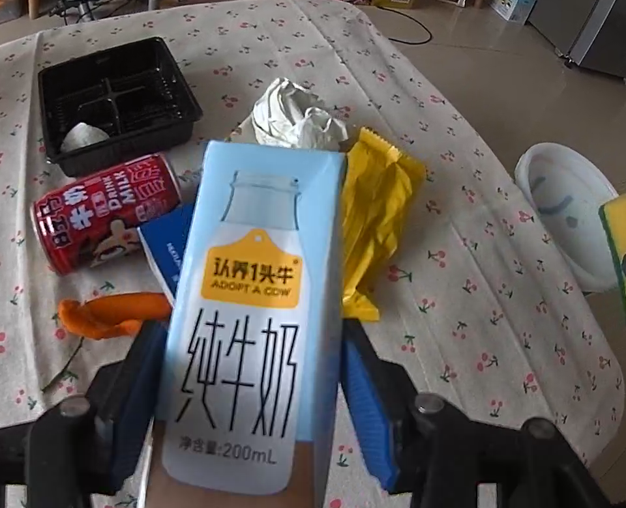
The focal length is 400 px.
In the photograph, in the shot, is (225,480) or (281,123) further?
(281,123)

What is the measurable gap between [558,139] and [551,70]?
0.484m

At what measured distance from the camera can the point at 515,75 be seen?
1.106m

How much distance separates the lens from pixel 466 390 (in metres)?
0.235

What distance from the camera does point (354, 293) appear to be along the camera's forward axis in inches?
9.21

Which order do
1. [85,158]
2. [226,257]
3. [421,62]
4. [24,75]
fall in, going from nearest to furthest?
[226,257] < [85,158] < [24,75] < [421,62]

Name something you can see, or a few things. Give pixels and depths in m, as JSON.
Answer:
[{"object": "pale blue milk carton", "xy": [249, 321], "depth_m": 0.099}]

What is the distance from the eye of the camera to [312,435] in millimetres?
91

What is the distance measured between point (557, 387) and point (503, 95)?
101.8 centimetres

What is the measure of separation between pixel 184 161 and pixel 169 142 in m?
0.018

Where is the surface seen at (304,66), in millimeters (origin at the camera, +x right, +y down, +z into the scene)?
(-4, -179, 354)

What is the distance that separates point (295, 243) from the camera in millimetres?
109

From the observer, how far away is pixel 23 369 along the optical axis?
0.177 meters

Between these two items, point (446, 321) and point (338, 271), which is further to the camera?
point (446, 321)

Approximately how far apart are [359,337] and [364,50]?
37.5cm

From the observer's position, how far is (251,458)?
3.40 inches

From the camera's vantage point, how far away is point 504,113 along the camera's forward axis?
96.6 centimetres

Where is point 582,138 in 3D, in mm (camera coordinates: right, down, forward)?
(887, -344, 1041)
